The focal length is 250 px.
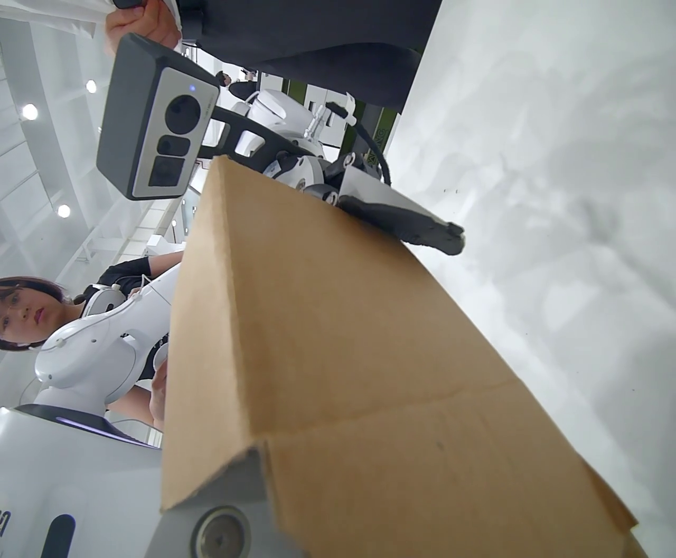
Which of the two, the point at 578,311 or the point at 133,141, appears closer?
the point at 133,141

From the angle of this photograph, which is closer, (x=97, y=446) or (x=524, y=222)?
(x=524, y=222)

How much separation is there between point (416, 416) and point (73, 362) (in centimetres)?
49.2

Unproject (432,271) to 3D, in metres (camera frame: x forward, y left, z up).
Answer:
(0.376, -0.156, -0.007)

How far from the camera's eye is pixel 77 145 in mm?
3517

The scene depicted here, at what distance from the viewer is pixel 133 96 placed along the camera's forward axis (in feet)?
0.32

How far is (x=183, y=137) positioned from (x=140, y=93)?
25mm

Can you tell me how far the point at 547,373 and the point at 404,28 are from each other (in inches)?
23.33

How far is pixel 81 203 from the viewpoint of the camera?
3.79 meters

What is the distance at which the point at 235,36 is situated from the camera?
16.40 inches

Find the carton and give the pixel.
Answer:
[343,370]

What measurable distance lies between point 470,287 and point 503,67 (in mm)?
254

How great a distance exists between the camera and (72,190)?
11.875 feet

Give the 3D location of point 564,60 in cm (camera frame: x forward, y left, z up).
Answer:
(19.7, -21.4, 18.7)

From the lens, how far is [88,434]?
0.948 ft

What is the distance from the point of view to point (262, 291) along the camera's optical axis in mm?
65

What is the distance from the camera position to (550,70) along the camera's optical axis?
211 mm

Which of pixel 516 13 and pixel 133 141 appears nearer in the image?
pixel 133 141
